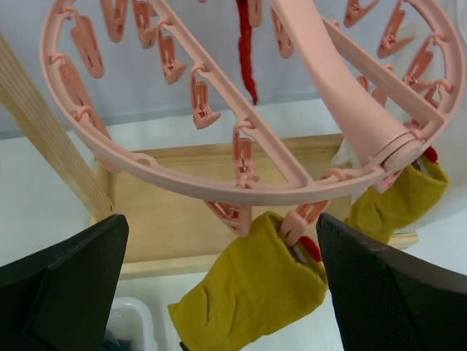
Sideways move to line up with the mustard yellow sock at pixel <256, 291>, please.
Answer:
3.0 centimeters to the right
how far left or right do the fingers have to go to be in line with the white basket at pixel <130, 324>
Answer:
13.1 centimeters to the left
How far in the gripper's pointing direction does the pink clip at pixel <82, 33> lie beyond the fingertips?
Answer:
about 19.8 centimeters
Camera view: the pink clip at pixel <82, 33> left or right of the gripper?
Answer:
left
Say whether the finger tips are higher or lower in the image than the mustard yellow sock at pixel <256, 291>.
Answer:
higher
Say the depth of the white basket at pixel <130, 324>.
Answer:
about 48.6 centimeters
